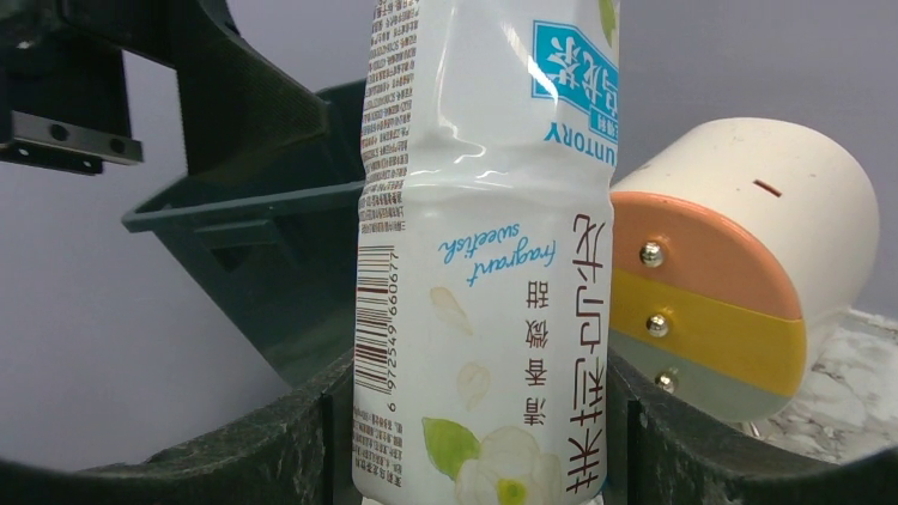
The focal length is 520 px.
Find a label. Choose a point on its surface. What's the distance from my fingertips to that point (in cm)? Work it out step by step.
Where the fingertips would meet: pixel (482, 354), depth ≈ 14.9 cm
Label: pixel (498, 360), depth ≈ 9.9 cm
Ahead = object depth − fingertip depth = 9.9 − 14.9 = -5.0 cm
Right of the fingertips ≈ 0.5 cm
Down from the fingertips ≈ -0.5 cm
Straight-line distance = √(ahead² + right² + down²) = √((-5.0)² + 0.5² + (-0.5)²) = 5.0 cm
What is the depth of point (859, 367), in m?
0.529
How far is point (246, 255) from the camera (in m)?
0.409
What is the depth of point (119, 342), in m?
0.609
